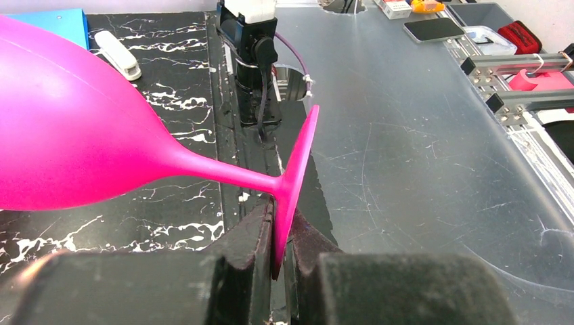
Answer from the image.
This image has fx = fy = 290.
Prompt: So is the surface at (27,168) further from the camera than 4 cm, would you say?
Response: Yep

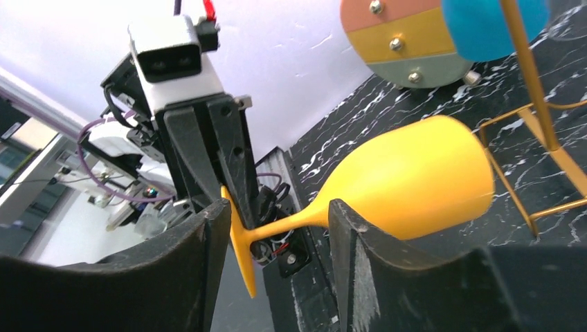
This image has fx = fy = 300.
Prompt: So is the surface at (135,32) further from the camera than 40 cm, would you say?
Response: Nope

